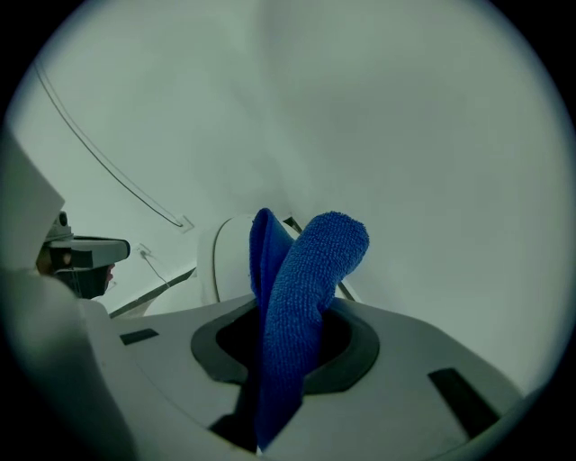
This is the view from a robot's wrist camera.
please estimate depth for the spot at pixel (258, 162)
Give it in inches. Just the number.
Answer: 24.2
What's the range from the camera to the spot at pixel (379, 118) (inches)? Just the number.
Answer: 6.1
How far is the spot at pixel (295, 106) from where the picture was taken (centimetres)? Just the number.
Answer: 29.8
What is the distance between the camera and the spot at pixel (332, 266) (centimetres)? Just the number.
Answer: 7.5
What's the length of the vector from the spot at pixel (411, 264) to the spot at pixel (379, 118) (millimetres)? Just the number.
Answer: 291
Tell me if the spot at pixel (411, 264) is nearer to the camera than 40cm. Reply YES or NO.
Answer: YES.
